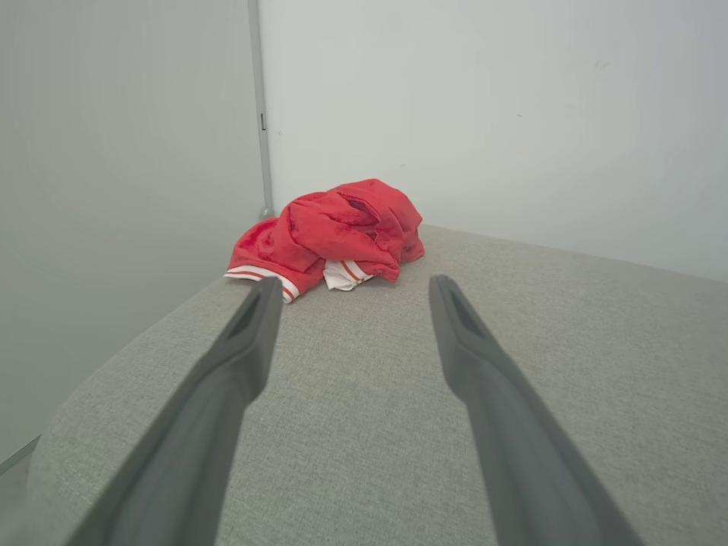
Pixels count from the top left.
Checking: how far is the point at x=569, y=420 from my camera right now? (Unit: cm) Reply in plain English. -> Measured from the camera, the point at x=569, y=420 is 25.3 cm away.
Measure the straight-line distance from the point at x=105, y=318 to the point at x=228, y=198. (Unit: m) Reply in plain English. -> A string stretched from the point at x=105, y=318 to the point at x=228, y=198 would measure 0.329 m.
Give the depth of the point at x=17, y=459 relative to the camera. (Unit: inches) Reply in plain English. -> Measured from the camera, the point at x=17, y=459 is 19.3 in away.
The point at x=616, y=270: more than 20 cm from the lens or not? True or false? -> True.
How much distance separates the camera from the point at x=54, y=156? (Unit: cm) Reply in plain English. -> The camera is separated from the point at x=54, y=156 by 46.1 cm.
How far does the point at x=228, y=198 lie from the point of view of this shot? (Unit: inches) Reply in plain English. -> From the viewpoint of this photo, the point at x=228, y=198 is 30.8 in away.
